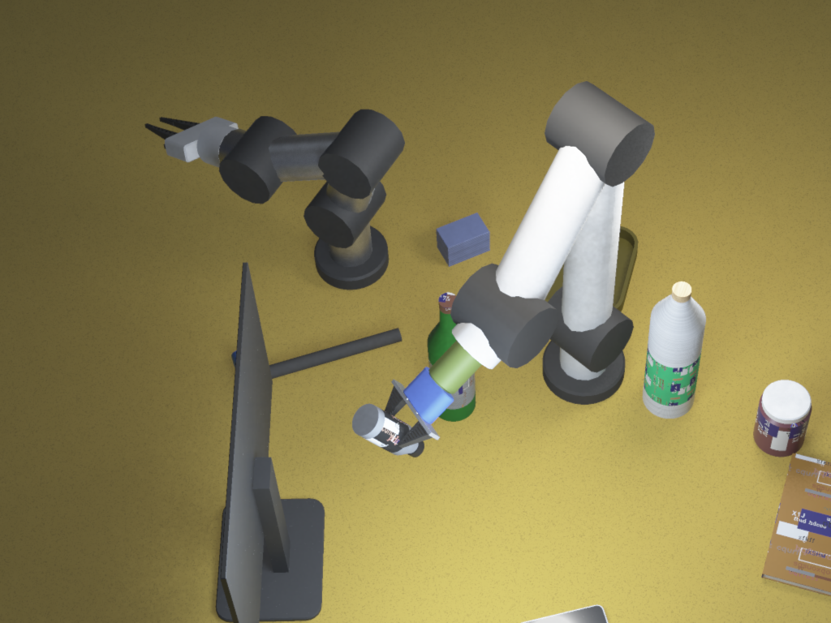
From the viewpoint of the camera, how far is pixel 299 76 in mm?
3483

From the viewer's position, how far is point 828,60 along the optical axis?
11.286ft

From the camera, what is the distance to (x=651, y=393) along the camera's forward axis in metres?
2.942

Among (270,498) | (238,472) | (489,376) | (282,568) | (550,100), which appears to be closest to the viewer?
(238,472)

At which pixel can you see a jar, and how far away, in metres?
(782,418), 2.830 metres

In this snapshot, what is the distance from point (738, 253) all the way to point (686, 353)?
16.57 inches

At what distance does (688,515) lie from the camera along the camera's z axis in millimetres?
2866

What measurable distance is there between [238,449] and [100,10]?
1.454 m

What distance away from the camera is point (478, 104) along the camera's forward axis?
341.7 cm

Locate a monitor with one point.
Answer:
(262,503)

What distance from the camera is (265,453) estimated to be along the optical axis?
278.9cm

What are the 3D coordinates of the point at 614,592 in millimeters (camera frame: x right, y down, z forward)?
(317, 448, 2792)

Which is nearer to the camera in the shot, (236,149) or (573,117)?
(573,117)

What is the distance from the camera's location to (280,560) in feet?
9.170

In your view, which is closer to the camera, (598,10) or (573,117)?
(573,117)

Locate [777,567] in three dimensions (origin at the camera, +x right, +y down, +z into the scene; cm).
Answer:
(57.7, 40.8, 278.9)

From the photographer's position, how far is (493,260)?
3.191 m

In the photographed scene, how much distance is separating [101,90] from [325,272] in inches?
26.76

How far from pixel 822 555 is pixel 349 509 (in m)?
0.769
